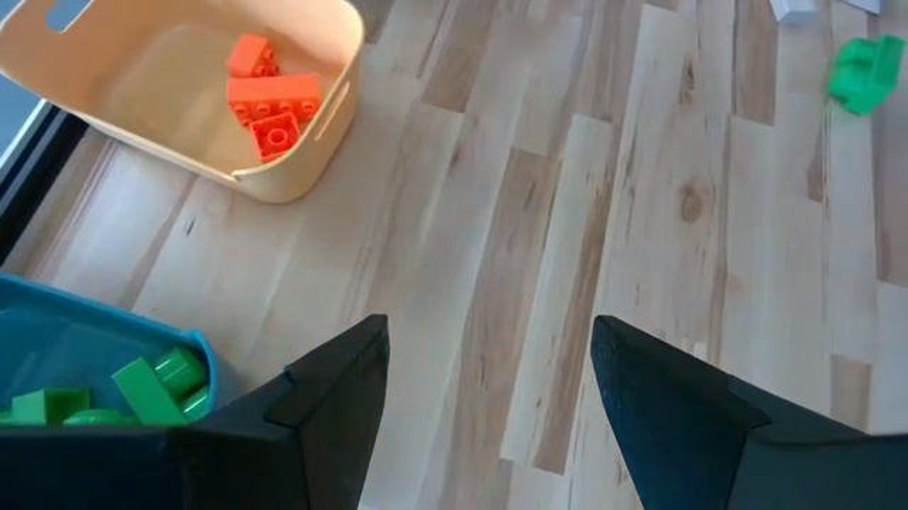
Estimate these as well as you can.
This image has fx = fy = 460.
Query: Tell me if the gripper is on the right or left side of the orange bin located at (128, 70) as shown in the photo.
Result: right
Query: To narrow the gripper's gap from the red-orange studded plastic block located at (263, 98), is a move to the left or to the right needed?
Result: left
Query: In the direction the gripper is pointing, would moving 63 cm leave the fingertips short of the orange bin located at (128, 70)?
Result: no
